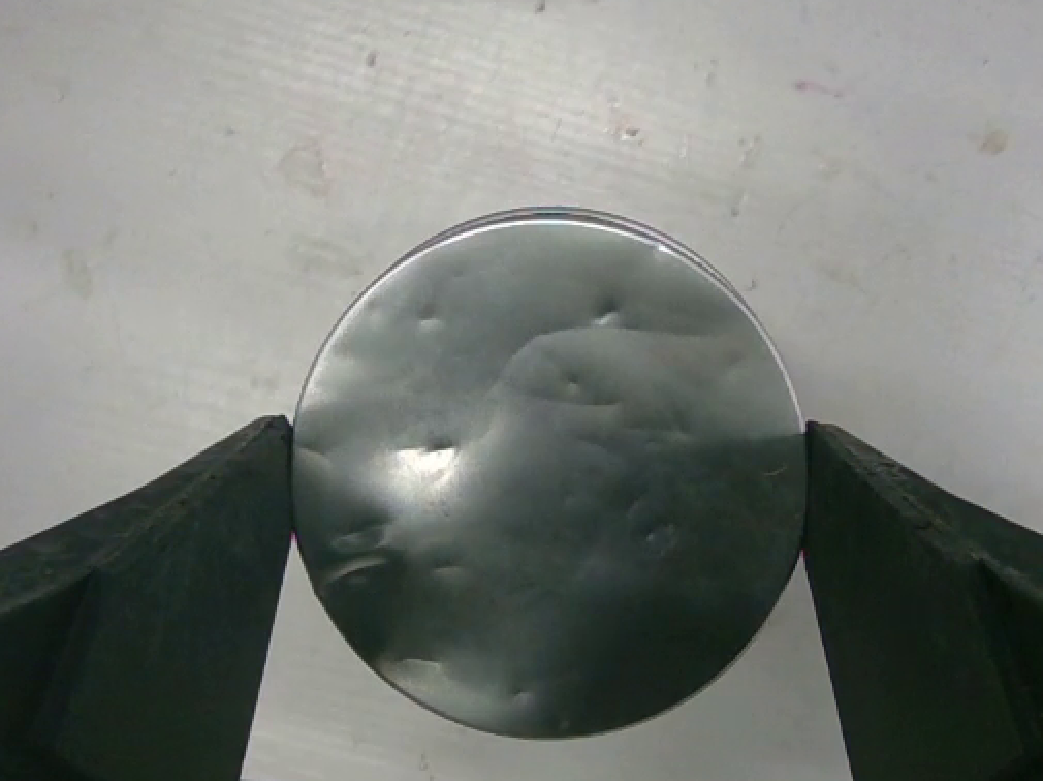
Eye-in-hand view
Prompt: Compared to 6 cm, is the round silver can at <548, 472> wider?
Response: yep

